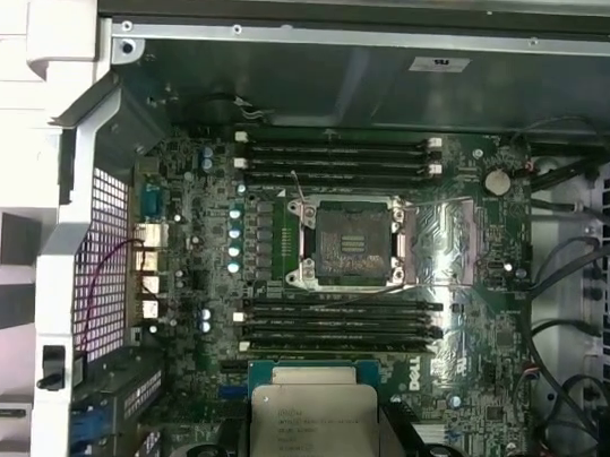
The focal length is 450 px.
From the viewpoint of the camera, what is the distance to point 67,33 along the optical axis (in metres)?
0.201

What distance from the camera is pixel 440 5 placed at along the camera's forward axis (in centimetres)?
21.3

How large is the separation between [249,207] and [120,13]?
0.567 ft

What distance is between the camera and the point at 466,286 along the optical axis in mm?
356

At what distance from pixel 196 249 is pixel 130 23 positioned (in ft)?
0.588

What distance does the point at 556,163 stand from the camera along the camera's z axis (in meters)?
0.384

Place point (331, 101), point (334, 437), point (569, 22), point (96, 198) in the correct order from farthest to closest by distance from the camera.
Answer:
point (331, 101) → point (96, 198) → point (569, 22) → point (334, 437)

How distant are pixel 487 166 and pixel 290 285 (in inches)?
7.26

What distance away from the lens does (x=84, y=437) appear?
0.212 metres

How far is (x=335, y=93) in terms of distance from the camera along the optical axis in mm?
290

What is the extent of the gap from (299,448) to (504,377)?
266mm

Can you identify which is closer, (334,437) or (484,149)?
(334,437)

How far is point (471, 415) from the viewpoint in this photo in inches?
13.66

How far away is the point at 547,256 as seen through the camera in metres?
0.376

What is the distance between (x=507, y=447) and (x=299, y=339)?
0.184m

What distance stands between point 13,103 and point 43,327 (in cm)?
26.2

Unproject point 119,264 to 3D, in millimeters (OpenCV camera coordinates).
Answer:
(-124, 24, 293)

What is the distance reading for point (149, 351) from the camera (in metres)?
0.324

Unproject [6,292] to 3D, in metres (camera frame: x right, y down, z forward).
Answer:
(-0.203, 0.043, 0.292)

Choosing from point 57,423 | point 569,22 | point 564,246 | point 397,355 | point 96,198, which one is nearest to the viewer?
point 57,423

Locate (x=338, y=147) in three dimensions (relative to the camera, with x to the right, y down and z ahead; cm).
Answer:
(2.6, -6.4, 35.8)

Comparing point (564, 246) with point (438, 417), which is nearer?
point (438, 417)

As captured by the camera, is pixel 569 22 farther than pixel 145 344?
No
